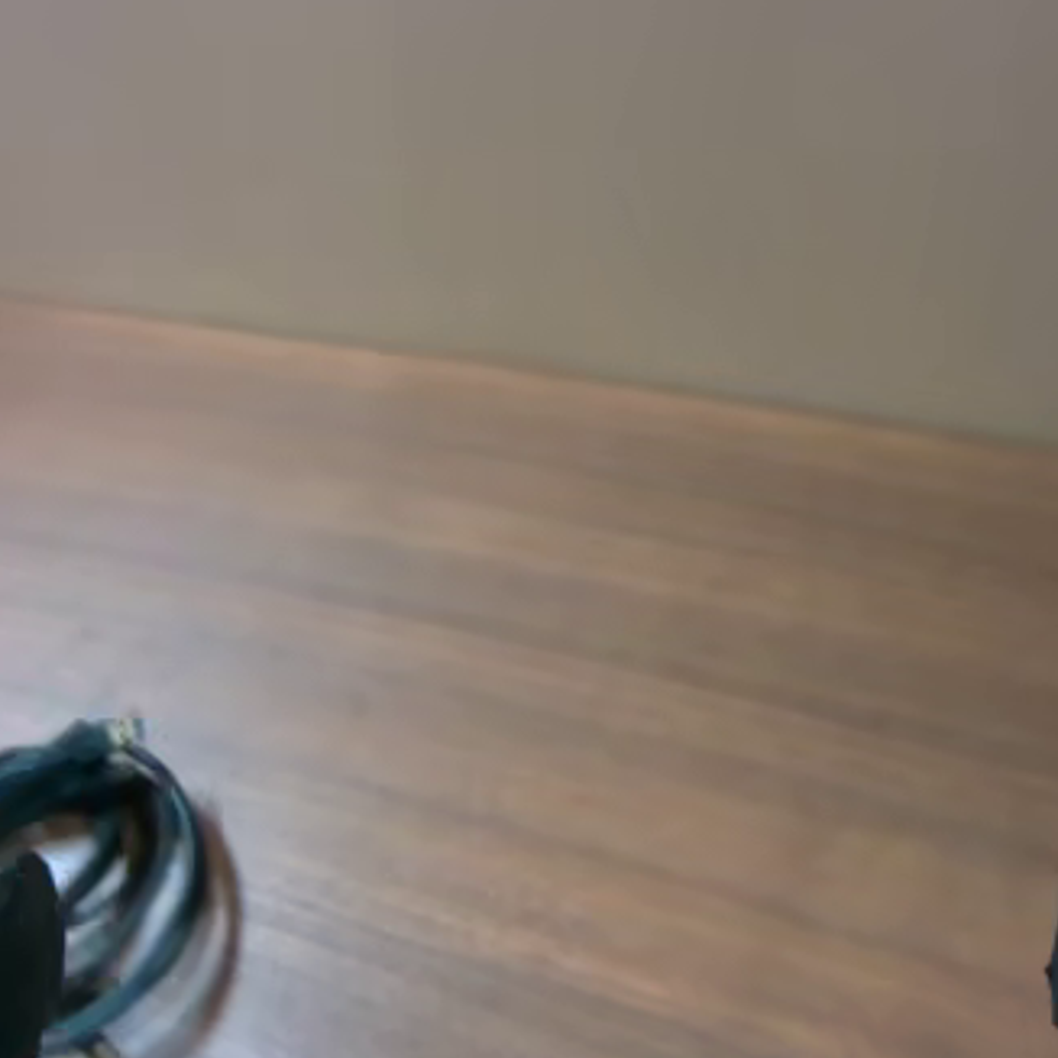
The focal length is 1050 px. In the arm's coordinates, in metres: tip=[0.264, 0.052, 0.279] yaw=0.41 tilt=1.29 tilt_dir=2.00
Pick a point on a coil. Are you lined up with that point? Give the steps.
Coil: at (85, 865)
Going straight down, the gripper lands: below the picture
Offset right in the picture ≈ -0.216 m
Offset up in the picture ≈ 0.181 m
Picture right, in the arm's axes = (cos(yaw), sin(yaw)) = (cos(0.41), sin(0.41)) = (0.917, 0.399)
Picture up, in the arm's axes = (-sin(yaw), cos(yaw)) = (-0.399, 0.917)
Move = offset right · picture right + offset up · picture up = -0.216 · (0.917, 0.399) + 0.181 · (-0.399, 0.917) = (-0.270, 0.080) m
Target = tip + move = (0.264, 0.052) + (-0.270, 0.080) = (-0.006, 0.132) m
Length of the move = √((-0.270)² + 0.080²) = 0.282 m
Lined up (within 0.02 m)? 0.282 ≥ 0.02, so no
